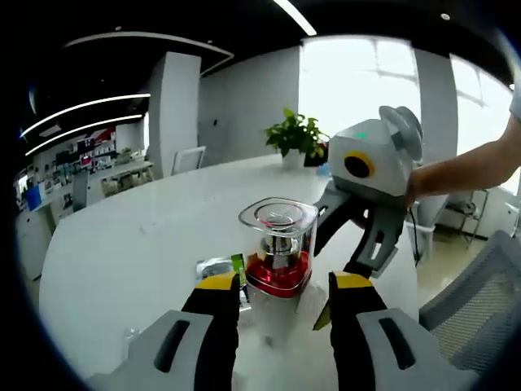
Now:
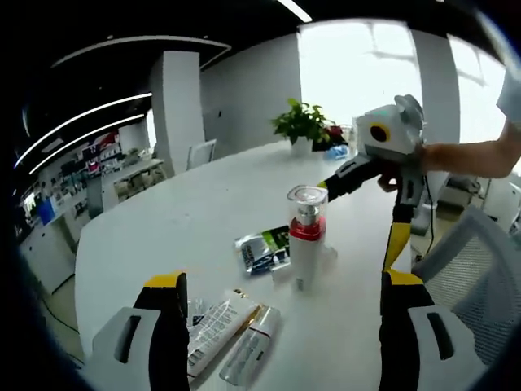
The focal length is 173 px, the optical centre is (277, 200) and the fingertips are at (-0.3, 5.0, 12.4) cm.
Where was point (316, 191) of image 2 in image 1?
[296, 209]
